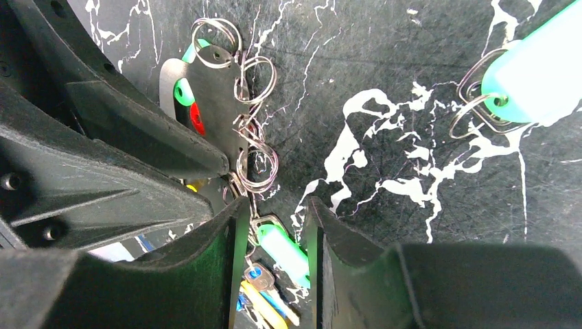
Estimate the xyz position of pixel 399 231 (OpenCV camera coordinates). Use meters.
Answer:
(0.049, 0.029, 0.134)

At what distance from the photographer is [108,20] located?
201 mm

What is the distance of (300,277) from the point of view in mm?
184

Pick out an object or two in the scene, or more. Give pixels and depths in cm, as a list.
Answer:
- green-tagged key [285,250]: 18.0 cm
- turquoise-tagged key [534,68]: 8.3 cm

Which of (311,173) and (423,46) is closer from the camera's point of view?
(423,46)

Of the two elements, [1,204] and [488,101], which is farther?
[1,204]

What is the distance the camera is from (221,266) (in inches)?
3.59

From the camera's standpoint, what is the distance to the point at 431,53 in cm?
10.1

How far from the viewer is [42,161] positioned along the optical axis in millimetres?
117

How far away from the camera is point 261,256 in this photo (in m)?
0.203

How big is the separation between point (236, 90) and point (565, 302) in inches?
5.89

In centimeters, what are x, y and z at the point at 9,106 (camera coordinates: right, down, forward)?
(-9.9, -2.2, 10.4)

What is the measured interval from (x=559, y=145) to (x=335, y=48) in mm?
82

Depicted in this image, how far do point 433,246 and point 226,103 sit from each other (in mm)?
147

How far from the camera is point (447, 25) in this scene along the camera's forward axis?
0.311ft

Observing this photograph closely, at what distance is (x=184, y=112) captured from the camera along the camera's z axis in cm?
18.8

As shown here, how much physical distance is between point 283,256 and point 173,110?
0.117 metres

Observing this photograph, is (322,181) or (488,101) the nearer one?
(488,101)
